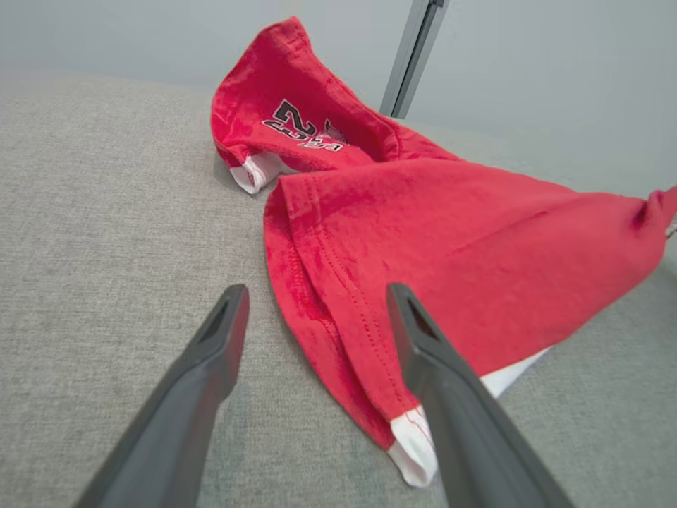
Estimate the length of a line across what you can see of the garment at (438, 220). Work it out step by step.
Actual size: about 23.4 cm
Edge pixels: (261, 32), (554, 343)
Size in the image = sqrt((554 - 261)^2 + (343 - 32)^2) = 427 px
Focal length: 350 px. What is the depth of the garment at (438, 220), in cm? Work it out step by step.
Distance from the camera = focal length * actual size / size in the image = 350 * 23.4 / 427 = 19.2 cm
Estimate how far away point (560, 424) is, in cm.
15.6
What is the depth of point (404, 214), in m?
0.183
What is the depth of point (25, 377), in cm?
12.2
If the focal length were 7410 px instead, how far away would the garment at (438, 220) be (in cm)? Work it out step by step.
Distance from the camera = focal length * actual size / size in the image = 7410 * 23.4 / 427 = 406.1 cm
